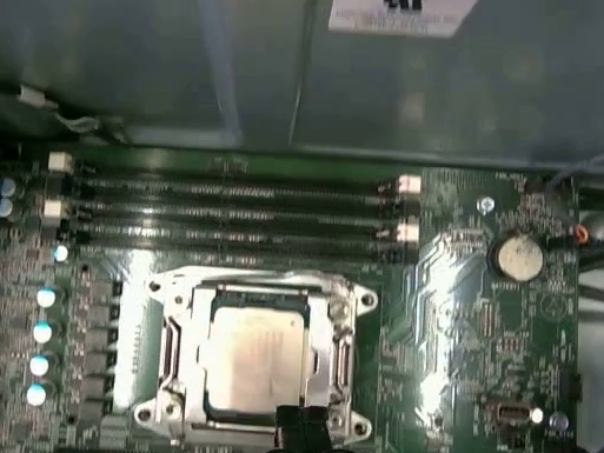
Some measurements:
(1) i need the depth for the point at [172, 57]
Report lengths in cm. Tell me briefly.
Solution: About 13.4 cm from the camera.
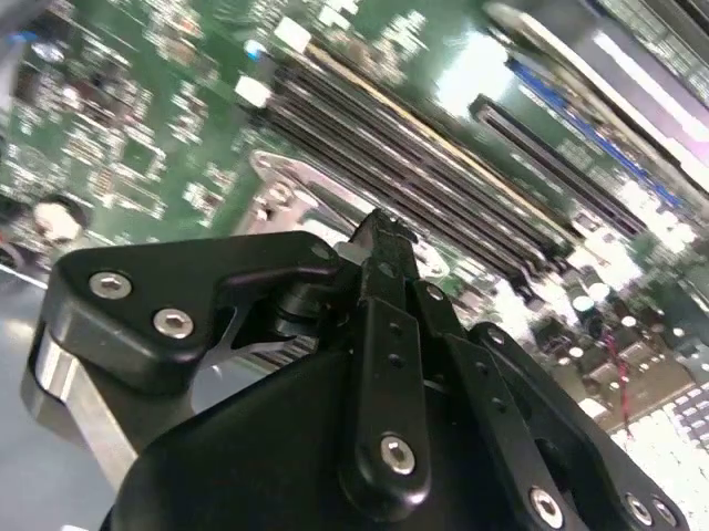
(2) i need the depth for the point at [393, 81]
Report lengths in cm. Tell me briefly.
Solution: About 16.3 cm from the camera.
